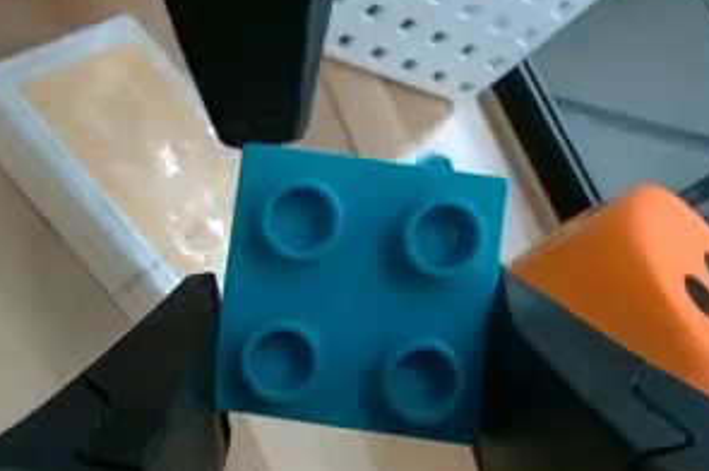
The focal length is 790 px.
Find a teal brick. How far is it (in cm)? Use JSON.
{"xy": [368, 313], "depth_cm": 9.2}
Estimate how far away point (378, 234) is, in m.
0.092
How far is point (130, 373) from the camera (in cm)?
7.5
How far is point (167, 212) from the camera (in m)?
0.225
